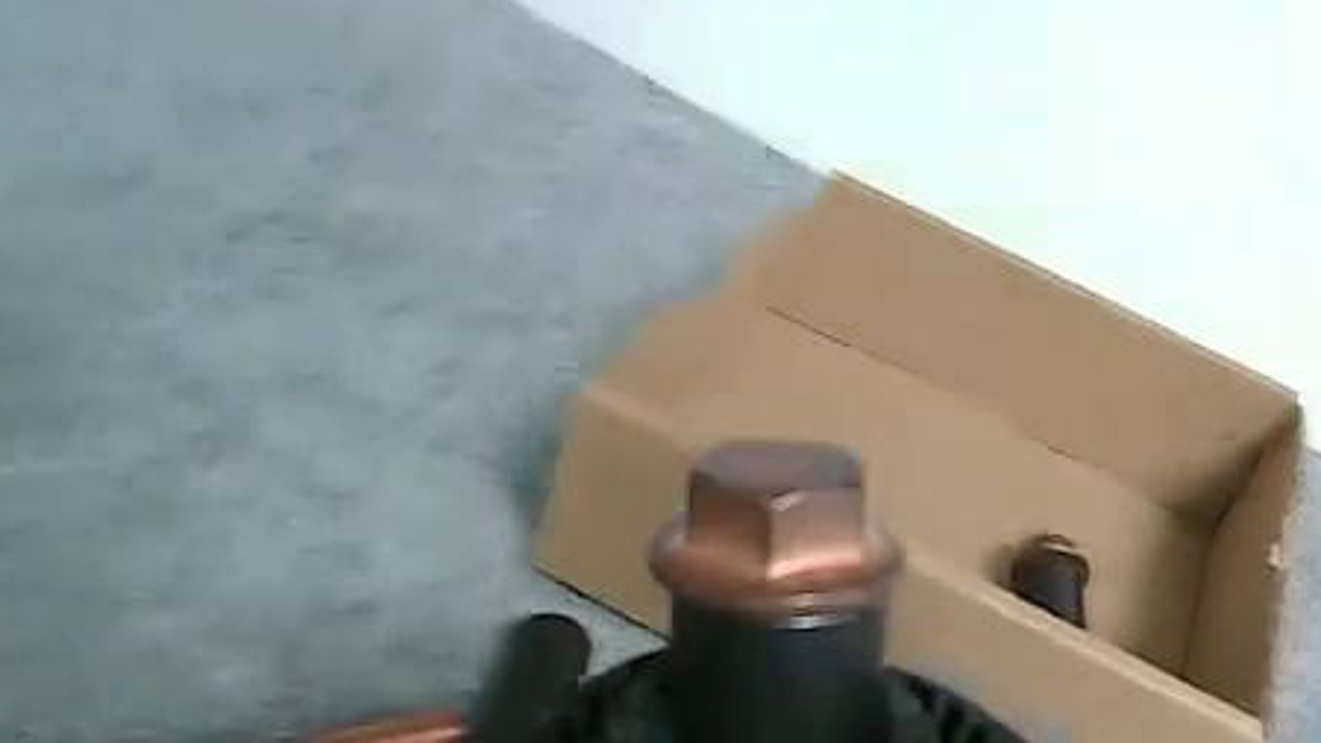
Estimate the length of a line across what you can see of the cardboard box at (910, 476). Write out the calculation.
Real size ≈ 15.1 cm
Edges: (630, 347), (1275, 646)
Apparent size = √((1275 - 630)² + (646 - 347)²) = 711 px
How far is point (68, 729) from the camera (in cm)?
22.5
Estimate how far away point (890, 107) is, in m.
0.479
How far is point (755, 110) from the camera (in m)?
0.503
